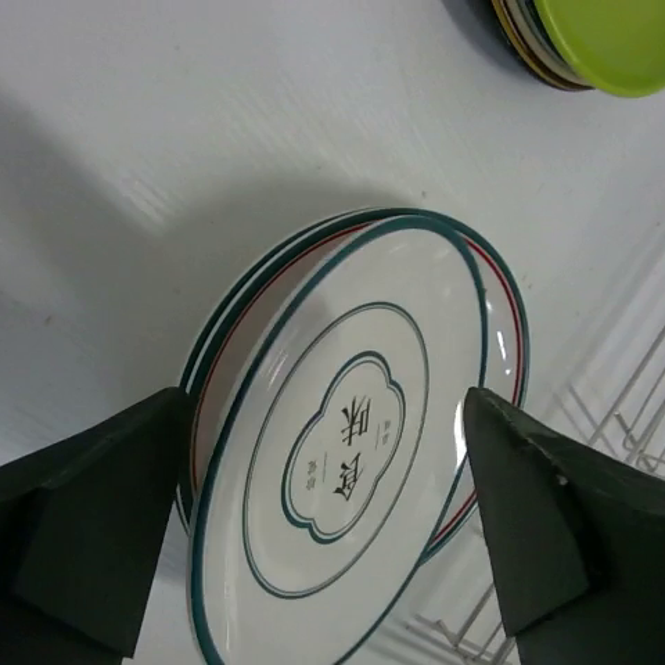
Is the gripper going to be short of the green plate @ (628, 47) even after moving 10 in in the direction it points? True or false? False.
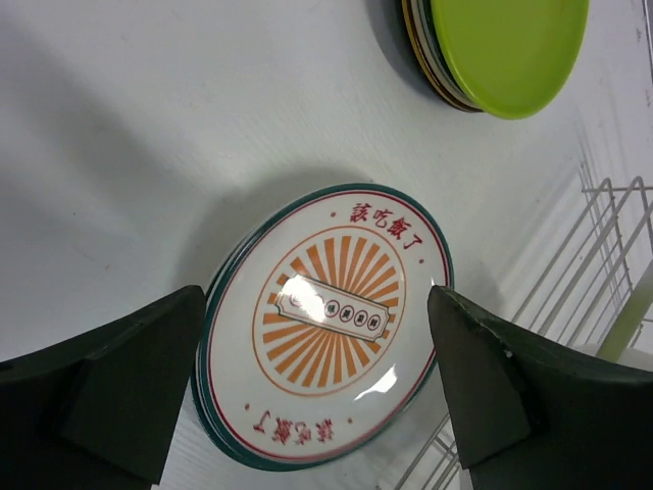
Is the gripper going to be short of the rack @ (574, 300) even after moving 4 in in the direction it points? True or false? True.
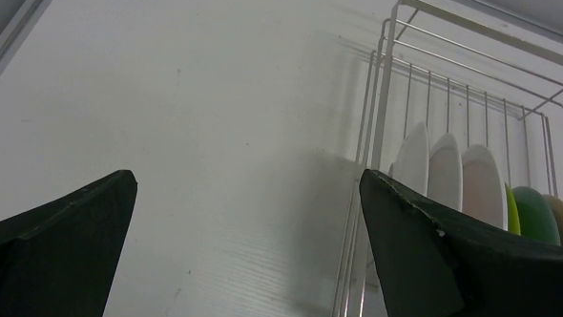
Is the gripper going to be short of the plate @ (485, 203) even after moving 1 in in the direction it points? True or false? True.
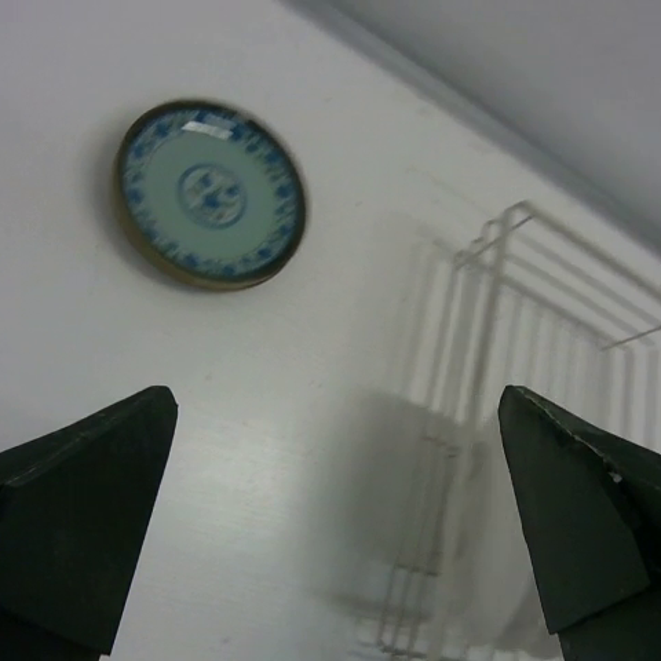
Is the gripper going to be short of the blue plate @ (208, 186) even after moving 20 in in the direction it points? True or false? False.
